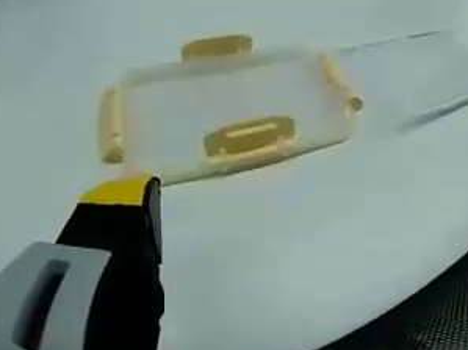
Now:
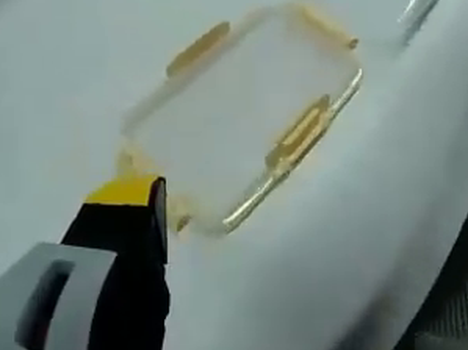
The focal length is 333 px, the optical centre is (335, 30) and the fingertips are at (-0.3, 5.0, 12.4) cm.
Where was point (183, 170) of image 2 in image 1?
[146, 127]
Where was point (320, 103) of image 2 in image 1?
[280, 121]
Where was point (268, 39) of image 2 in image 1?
[284, 73]
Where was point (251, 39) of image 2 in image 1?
[270, 68]
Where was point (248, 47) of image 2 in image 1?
[263, 71]
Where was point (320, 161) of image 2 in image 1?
[268, 177]
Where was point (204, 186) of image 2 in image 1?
[150, 147]
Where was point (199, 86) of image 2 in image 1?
[204, 81]
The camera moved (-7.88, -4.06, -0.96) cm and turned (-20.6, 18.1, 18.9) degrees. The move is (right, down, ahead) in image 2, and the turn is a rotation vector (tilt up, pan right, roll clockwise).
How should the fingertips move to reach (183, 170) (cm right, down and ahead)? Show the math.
In image 1: (146, 127)
Lens distortion: noticeable, but triangulation still works here
With the camera's turn undone = (146, 127) rotated by (20.6, -18.1, -18.9) degrees = (31, 98)
Disparity in x = 31 - 183 = -152 px
Pixels from centre = 31 - 335 = -304 px
Depth = (focal length × move right - pixels from centre × move ahead) / disparity = (333 × (-7.88) - (-304) × (-0.96)) / (-152) = (-2624.04 - 291.84) / (-152) = -2915.88 / (-152) = 19.2 cm
Right of the camera ≈ -10.3 cm
Down from the camera ≈ 9.4 cm
From the fingertips = (right, down, depth) - fingertips = (-10.3, 9.4, 19.2) - (-0.3, 5.0, 12.4) = (-10.0, 4.4, 6.8) cm
Between the fingers? no
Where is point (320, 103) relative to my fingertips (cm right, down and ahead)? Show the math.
In image 1: (280, 121)
Lens distortion: small
With the camera's turn undone = (280, 121) rotated by (20.6, -18.1, -18.9) degrees = (184, 35)
Disparity in x = 184 - 320 = -136 px
Pixels from centre = 184 - 335 = -151 px
Depth = (focal length × move right - pixels from centre × move ahead) / disparity = (333 × (-7.88) - (-151) × (-0.96)) / (-136) = (-2624.04 - 144.96) / (-136) = -2769 / (-136) = 20.4 cm
Right of the camera ≈ -1.0 cm
Down from the camera ≈ 4.6 cm
From the fingertips = (right, down, depth) - fingertips = (-1.0, 4.6, 20.4) - (-0.3, 5.0, 12.4) = (-0.7, -0.4, 8.0) cm
Between the fingers? no
